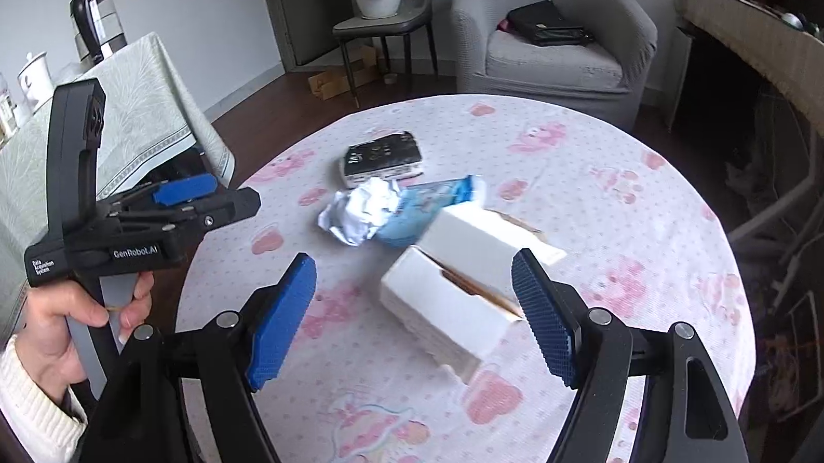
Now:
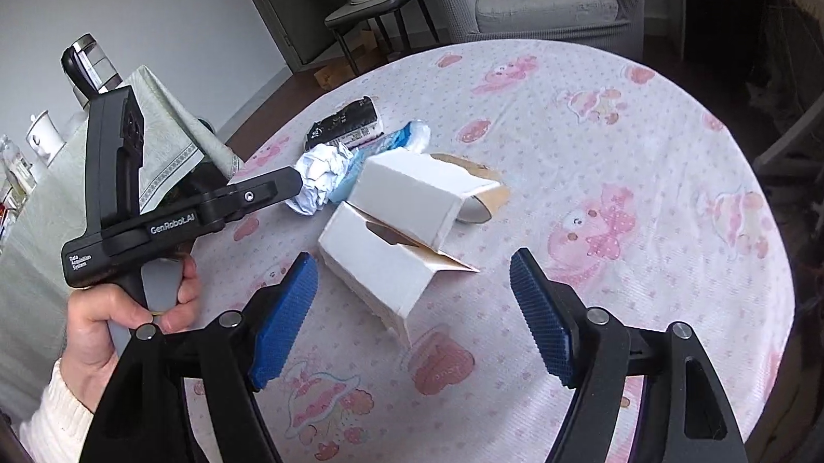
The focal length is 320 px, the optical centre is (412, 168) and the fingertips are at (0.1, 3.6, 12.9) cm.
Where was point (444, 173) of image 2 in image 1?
[513, 233]
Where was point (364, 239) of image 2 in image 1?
[441, 287]
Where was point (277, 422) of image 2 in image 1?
[319, 451]
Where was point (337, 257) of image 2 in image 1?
[408, 300]
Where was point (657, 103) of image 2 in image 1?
[666, 190]
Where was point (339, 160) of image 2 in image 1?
[395, 198]
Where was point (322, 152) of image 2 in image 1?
[378, 187]
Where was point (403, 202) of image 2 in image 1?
[478, 256]
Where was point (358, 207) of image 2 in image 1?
[429, 253]
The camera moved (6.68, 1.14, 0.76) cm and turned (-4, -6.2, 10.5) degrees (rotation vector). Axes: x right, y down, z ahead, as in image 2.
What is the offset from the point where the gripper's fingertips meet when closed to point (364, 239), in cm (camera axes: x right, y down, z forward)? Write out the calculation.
Same point in image 1: (441, 287)
Lens distortion: small
Corrected for the turn = (441, 287) rotated by (4, 6.2, -10.5) degrees = (494, 254)
Shift in x = 494 - 364 = 130 px
Pixels from centre = 494 - 412 = 82 px
Depth = (focal length · move right - pixels from centre · move ahead) / shift = (320 · 6.68 - 82 · 0.76) / 130 = (2137.6 - 62.32) / 130 = 2075.28 / 130 = 16.0 cm
Right of the camera = (x - centre x) · depth / focal length = (364 - 412) · 16.0 / 320 = -2.4 cm
Down from the camera = (y - centre y) · depth / focal length = (239 - 168) · 16.0 / 320 = 3.5 cm
Offset = (right, down, depth) - fingertips = (-2.4, 3.5, 16.0) - (0.1, 3.6, 12.9) = (-2.5, -0.1, 3.1) cm
Would closing now pinch that exact spot? no
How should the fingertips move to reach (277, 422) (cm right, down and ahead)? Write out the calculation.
Same point in image 1: (319, 451)
Lens distortion: too large to triangulate
Estimated depth ≈ 12.5 cm
Right of the camera ≈ -7.7 cm
Down from the camera ≈ 14.4 cm
Offset = (right, down, depth) - fingertips = (-7.7, 14.4, 12.5) - (0.1, 3.6, 12.9) = (-7.8, 10.8, -0.4) cm
Would closing now pinch that exact spot? no
